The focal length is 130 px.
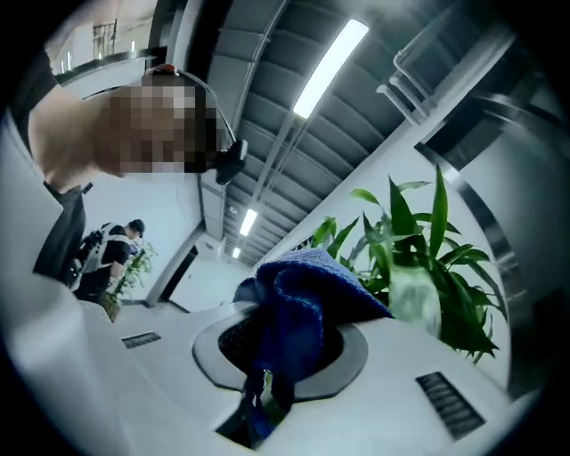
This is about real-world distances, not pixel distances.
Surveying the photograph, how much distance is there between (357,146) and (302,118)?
2.936ft

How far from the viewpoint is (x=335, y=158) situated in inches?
74.50

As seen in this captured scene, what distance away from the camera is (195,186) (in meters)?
3.266

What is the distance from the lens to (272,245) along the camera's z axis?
178.69 inches

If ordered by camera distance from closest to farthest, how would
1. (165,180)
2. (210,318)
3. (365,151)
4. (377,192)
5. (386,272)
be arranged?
(210,318)
(386,272)
(377,192)
(365,151)
(165,180)

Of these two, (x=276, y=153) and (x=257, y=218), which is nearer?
(x=276, y=153)

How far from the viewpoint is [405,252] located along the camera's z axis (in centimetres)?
22.2

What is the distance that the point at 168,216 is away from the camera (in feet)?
8.846

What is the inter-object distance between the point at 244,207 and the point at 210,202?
0.915m

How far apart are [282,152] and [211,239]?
4546 mm

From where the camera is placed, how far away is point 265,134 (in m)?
1.900

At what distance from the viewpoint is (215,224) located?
418.2 centimetres

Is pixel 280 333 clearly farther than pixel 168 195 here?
No

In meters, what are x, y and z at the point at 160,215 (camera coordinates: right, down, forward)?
(-2.781, -0.290, 2.378)

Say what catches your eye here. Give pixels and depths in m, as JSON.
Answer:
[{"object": "cloth", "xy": [303, 304], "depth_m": 0.071}]

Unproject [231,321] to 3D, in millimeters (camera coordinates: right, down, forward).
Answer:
(-34, 60, 72)

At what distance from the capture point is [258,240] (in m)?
4.569

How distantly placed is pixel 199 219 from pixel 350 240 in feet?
16.817
